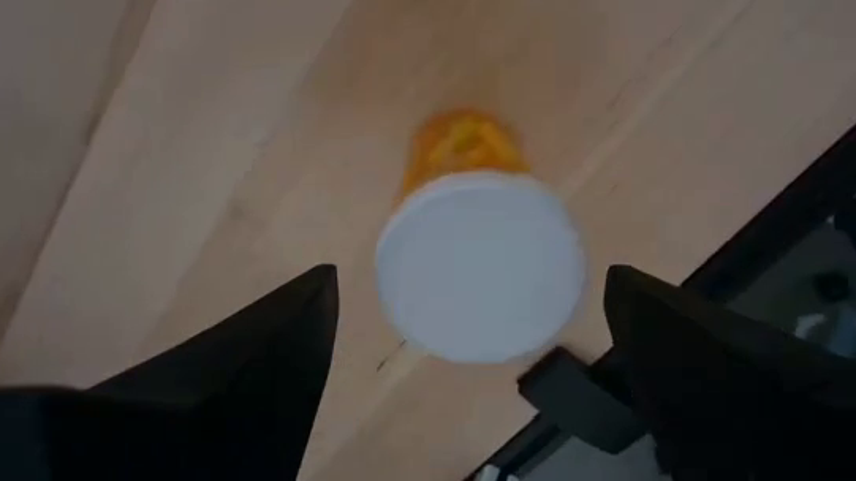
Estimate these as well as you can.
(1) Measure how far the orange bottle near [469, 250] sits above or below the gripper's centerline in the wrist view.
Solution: 0.8 cm up.
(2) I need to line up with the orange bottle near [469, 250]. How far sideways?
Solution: 0.2 cm left.
